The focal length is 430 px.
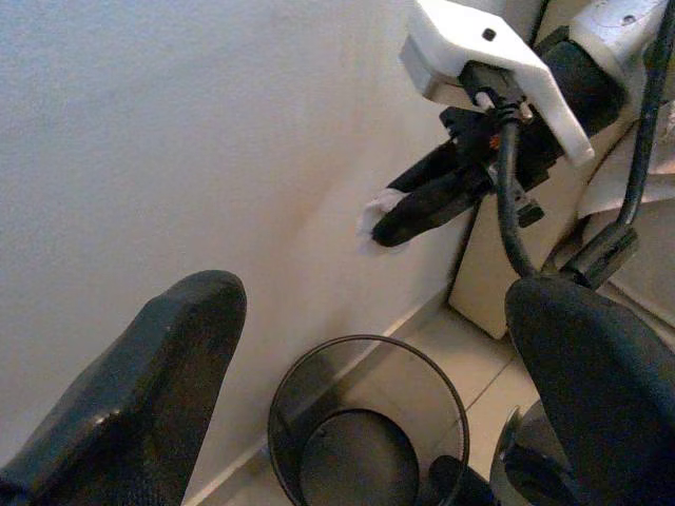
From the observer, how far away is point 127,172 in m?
0.28

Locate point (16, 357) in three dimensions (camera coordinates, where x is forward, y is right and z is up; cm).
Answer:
(30.0, -23.0, -7.5)

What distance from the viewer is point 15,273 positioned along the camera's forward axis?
266 millimetres

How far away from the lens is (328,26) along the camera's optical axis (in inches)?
12.98

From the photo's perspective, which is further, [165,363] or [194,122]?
[194,122]

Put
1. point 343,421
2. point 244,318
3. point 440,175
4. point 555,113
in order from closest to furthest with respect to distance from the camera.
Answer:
point 244,318 < point 555,113 < point 440,175 < point 343,421

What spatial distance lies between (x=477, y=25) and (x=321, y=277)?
41.5 centimetres

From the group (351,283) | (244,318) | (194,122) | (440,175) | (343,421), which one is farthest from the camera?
(343,421)

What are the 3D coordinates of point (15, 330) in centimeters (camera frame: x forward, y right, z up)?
(28.8, -22.2, -5.3)

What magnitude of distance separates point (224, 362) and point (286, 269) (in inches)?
15.26

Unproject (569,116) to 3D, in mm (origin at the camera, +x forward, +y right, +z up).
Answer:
(169, 90, 54)

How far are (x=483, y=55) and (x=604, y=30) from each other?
0.264 ft

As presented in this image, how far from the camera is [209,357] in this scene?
0.08 m

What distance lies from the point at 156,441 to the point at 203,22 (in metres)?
0.27

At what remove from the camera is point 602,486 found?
0.230ft

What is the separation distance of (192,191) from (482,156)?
0.733 feet

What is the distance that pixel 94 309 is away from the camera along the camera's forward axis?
1.062ft

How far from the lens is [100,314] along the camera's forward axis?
0.33 m

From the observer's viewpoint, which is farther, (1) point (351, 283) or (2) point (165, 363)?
(1) point (351, 283)

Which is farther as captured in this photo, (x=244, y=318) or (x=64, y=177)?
(x=64, y=177)

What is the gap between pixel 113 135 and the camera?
260 millimetres

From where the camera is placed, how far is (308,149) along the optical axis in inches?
15.44

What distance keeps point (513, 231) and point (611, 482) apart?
0.276 feet
